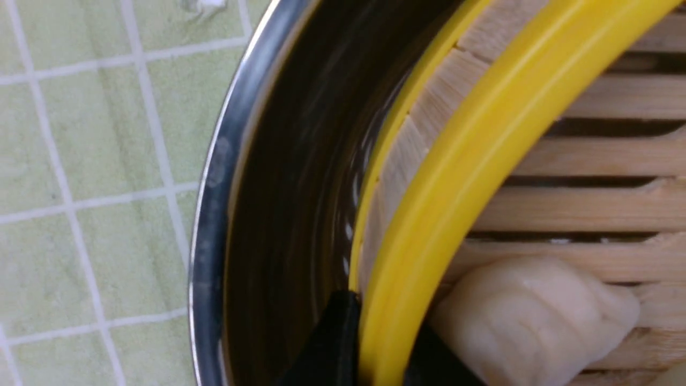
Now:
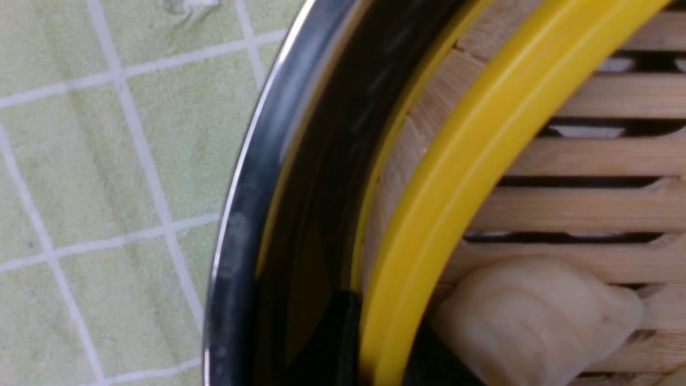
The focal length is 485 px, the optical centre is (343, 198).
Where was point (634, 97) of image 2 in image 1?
moved
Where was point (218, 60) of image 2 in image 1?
[222, 51]
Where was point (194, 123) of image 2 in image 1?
[198, 102]
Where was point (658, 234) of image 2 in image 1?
moved
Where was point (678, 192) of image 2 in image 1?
moved
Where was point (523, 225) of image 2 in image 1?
moved
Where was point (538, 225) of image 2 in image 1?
moved
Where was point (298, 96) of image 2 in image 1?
[268, 59]
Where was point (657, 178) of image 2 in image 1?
moved
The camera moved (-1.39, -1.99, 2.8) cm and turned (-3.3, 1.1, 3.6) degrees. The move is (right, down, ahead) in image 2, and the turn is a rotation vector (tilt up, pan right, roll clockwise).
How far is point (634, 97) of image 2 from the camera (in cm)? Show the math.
In image 1: it moved, so can't triangulate
Depth by eye ≈ 9.6 cm
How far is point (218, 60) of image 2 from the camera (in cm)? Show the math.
In image 1: (222, 51)
Lens distortion: small
Corrected for the turn = (222, 51) rotated by (3.3, -1.1, -3.6) degrees = (200, 28)
Disparity in y = 28 - 60 = -32 px
Pixels from centre = 28 - 198 = -170 px
Depth = (focal length * move down - pixels from centre * move ahead) / disparity = (485 * (-1.99) - (-170) * 2.8) / (-32) = (-965.15 - (-476)) / (-32) = -489.15 / (-32) = 15.3 cm
